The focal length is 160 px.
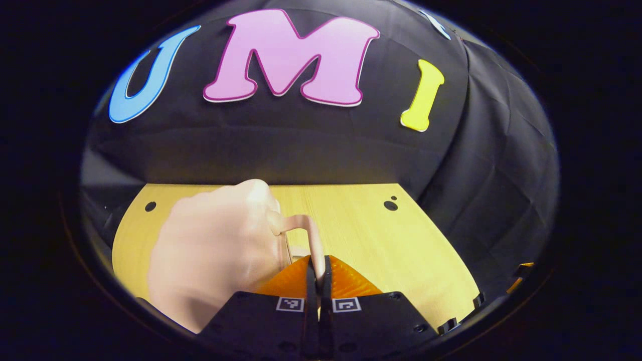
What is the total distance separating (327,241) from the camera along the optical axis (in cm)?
39.3

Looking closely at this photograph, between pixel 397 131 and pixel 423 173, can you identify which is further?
pixel 423 173

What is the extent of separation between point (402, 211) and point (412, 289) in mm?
331

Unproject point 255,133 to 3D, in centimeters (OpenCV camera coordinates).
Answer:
(-16.8, -13.9, 35.2)

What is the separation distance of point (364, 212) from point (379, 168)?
0.194m

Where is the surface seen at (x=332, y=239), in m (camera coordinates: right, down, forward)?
(0.021, 0.165, 0.401)

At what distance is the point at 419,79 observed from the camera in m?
0.318

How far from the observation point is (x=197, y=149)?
328mm

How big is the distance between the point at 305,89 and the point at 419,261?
0.572m

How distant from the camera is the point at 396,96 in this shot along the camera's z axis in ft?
1.162

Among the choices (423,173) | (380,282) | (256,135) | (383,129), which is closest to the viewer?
(380,282)

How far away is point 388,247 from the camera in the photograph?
39.3 cm

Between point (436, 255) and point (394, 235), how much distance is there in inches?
6.73

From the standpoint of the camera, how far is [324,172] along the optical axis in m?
0.526

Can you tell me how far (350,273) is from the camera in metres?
0.099

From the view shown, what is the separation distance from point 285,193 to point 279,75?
1.317 feet

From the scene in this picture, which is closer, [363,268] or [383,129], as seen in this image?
[363,268]

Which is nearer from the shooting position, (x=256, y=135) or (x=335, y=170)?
(x=256, y=135)

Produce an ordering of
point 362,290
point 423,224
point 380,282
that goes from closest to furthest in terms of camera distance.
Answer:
point 362,290 → point 380,282 → point 423,224

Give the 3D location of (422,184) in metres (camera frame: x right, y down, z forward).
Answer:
(0.500, 0.003, 0.726)

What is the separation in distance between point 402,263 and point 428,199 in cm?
56.6

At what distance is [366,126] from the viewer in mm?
414

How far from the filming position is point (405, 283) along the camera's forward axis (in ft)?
0.953
